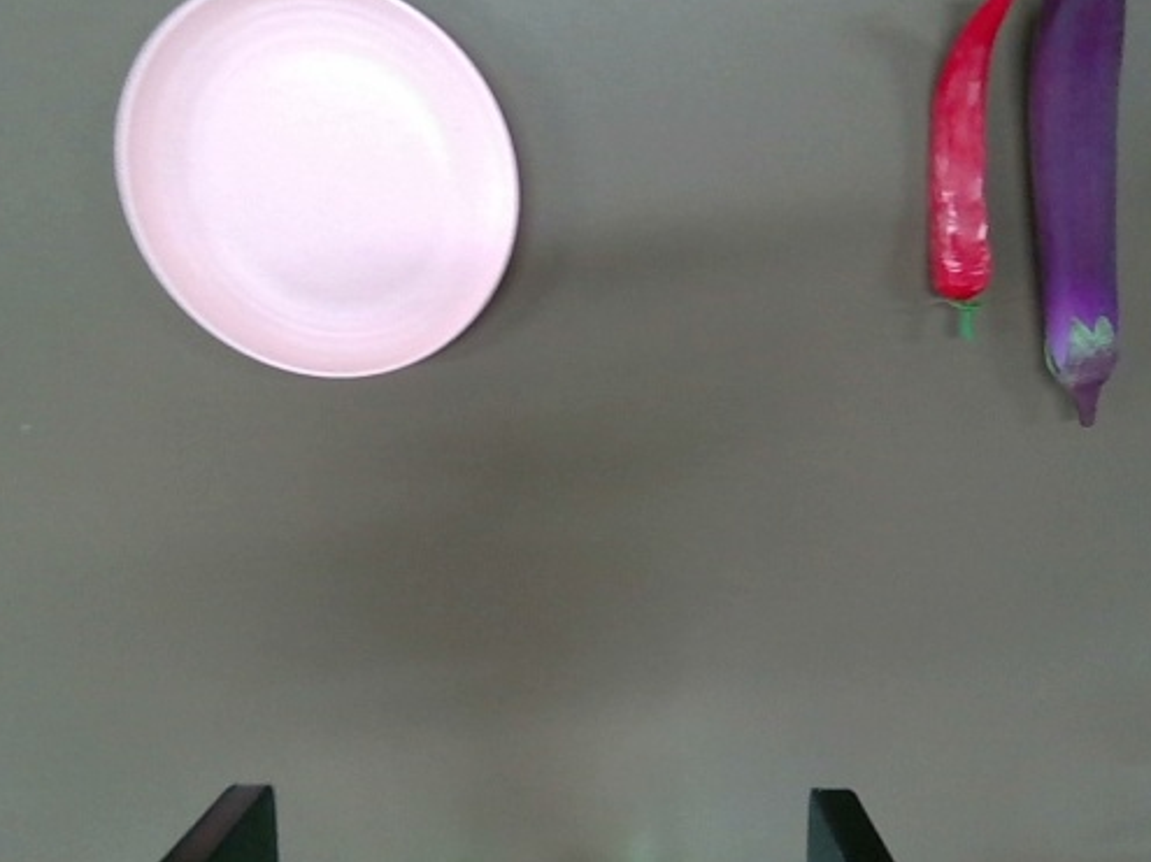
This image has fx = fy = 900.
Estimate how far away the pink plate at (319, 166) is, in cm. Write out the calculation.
Real size: about 19.5 cm
Edge pixels: (183, 306), (449, 39)
Size in the image = sqrt((449 - 183)^2 + (306 - 39)^2) = 377 px
Depth = focal length * real size / size in the image = 900 * 19.5 / 377 = 46.6 cm
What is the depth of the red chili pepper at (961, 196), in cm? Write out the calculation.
Real size: about 14.4 cm
Edge pixels: (952, 304), (977, 10)
Size in the image = sqrt((977 - 952)^2 + (304 - 10)^2) = 295 px
Depth = focal length * real size / size in the image = 900 * 14.4 / 295 = 43.9 cm
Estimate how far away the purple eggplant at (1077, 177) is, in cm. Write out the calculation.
Real size: about 3.9 cm
Edge pixels: (1033, 176), (1114, 178)
Size in the image = sqrt((1114 - 1033)^2 + (178 - 176)^2) = 81 px
Depth = focal length * real size / size in the image = 900 * 3.9 / 81 = 43.3 cm
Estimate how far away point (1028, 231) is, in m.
0.497
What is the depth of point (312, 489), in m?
0.545
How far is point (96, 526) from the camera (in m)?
0.552
